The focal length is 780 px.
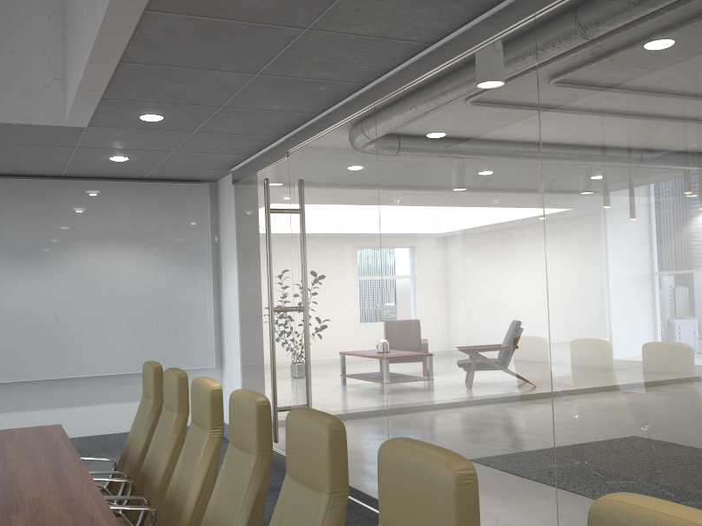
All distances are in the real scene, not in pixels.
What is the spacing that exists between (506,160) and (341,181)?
2401 mm

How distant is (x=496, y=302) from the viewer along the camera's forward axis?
472 centimetres

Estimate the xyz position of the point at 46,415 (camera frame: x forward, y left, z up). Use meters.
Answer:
(9.64, 3.81, -1.91)

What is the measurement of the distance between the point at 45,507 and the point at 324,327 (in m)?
3.83

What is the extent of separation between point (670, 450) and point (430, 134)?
2.72m

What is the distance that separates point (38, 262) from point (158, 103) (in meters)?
4.02

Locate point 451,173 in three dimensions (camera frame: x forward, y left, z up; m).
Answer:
(5.16, -0.67, 0.59)

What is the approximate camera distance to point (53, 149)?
8155mm

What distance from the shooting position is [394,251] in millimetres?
5904

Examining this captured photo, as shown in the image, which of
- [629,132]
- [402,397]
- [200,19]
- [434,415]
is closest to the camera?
[629,132]

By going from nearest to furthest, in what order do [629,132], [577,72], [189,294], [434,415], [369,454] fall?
[629,132] → [577,72] → [434,415] → [369,454] → [189,294]

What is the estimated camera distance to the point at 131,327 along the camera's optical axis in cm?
993

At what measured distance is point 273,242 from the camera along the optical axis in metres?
8.46

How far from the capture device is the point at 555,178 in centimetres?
421

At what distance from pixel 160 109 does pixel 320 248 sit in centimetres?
188

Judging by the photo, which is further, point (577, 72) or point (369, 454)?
point (369, 454)

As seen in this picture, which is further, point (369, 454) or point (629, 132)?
point (369, 454)

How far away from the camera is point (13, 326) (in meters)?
9.36

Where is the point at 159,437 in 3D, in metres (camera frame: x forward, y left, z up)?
(4.99, 1.24, -1.13)

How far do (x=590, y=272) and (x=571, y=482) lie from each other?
1.14m

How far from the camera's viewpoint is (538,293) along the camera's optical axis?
435 cm

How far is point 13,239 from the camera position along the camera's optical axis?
30.9 ft

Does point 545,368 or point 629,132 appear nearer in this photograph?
point 629,132
